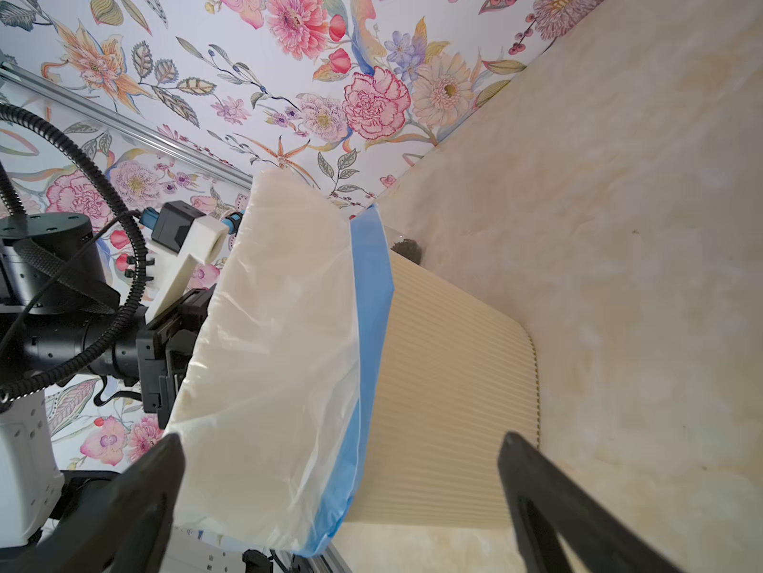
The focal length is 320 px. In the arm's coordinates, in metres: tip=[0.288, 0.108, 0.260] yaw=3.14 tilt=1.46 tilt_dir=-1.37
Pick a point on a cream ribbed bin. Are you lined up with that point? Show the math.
Cream ribbed bin: at (457, 387)
Spot straight below the gripper: (759, 566)
Gap right in the image ≈ -0.062 m
Gap up in the image ≈ 0.098 m
Image right, in the arm's axes = (cos(yaw), sin(yaw)) = (cos(3.14), sin(3.14)) = (-1.000, 0.002)
Image up, in the arm's axes = (-sin(yaw), cos(yaw)) = (-0.002, -1.000)
Move = gap right · image right + gap up · image up = -0.062 · (-1.000, 0.002) + 0.098 · (-0.002, -1.000) = (0.062, -0.098) m
Goal = tip + move = (0.288, 0.108) + (0.062, -0.098) = (0.350, 0.010) m
Length of the move = √(0.062² + (-0.098)²) = 0.116 m
Lined up (within 0.02 m)? 0.116 ≥ 0.02, so no
